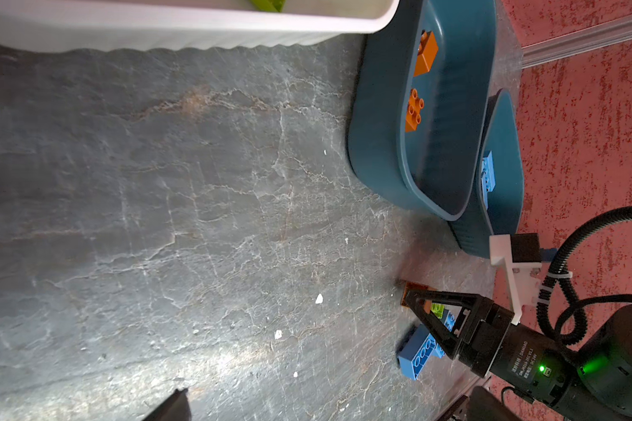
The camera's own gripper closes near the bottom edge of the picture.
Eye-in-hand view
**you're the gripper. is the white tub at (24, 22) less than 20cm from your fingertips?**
Yes.

